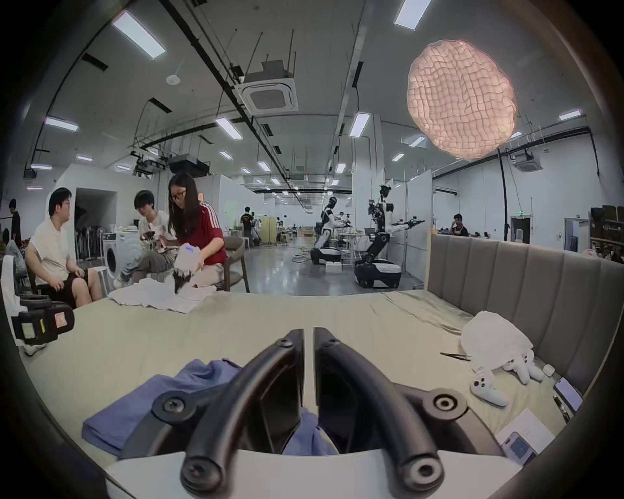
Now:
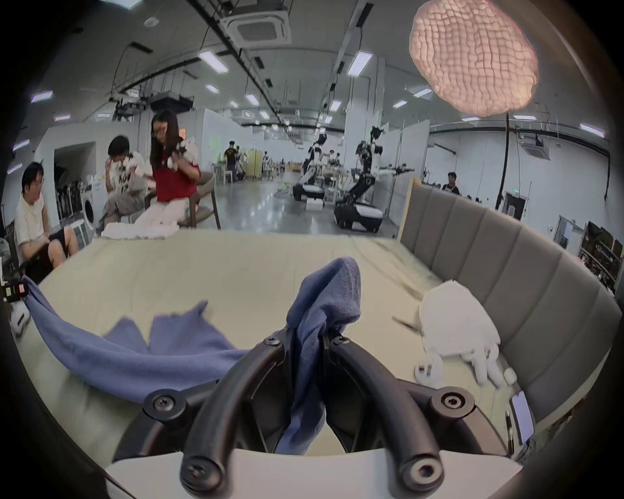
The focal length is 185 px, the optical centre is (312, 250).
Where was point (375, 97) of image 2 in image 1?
[376, 155]
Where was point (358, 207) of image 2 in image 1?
[377, 264]
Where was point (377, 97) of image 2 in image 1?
[378, 154]
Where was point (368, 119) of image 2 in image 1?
[372, 177]
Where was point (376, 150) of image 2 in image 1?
[388, 208]
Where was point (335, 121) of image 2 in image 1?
[342, 182]
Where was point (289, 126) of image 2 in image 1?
[298, 191]
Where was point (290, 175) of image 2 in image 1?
[302, 240]
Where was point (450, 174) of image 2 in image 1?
[456, 216]
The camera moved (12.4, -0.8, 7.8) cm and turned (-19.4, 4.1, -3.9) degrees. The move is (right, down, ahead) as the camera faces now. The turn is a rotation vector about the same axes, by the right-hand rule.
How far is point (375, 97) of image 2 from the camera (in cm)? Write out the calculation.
Same point in image 1: (376, 155)
Lens distortion: too large to triangulate
Estimated depth ≈ 419.8 cm
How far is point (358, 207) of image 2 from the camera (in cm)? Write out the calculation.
Same point in image 1: (377, 264)
Lens distortion: small
With the camera's turn undone = (377, 264) rotated by (19.4, -4.1, 3.9) degrees = (365, 205)
Shift in x = 365 - 358 = 7 px, too small to triangulate
Estimated depth ≈ 241.7 cm
